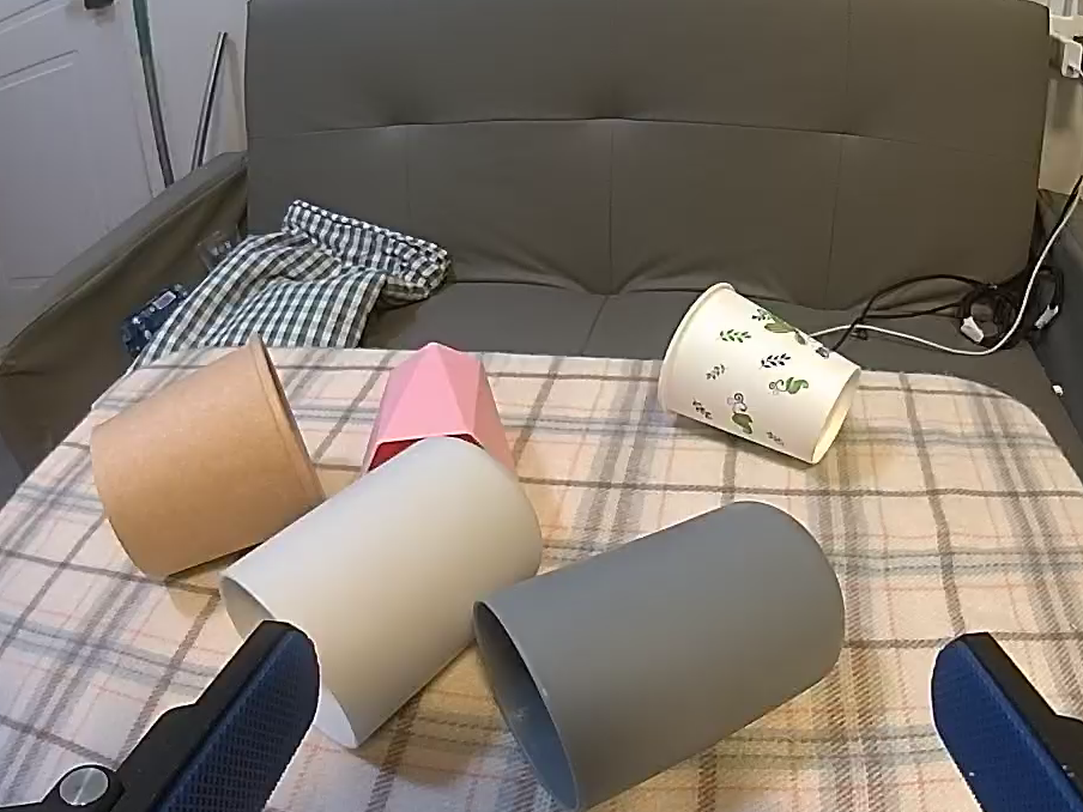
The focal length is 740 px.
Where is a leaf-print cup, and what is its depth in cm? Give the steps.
Position in the image: (738, 373)
Edge pixels: (731, 432), (786, 322)
Size in pixels = √((786 - 731)² + (432 - 322)²) = 123 px
True size ≈ 5.9 cm
Distance = focal length × true size / size in pixels = 740 × 5.9 / 123 = 35.5 cm
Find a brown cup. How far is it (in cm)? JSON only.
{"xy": [206, 470], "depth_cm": 25.5}
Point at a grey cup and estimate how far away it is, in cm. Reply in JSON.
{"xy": [631, 659], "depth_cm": 18.7}
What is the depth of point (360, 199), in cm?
98.5
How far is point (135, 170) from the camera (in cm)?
115.0
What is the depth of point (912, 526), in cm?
32.1
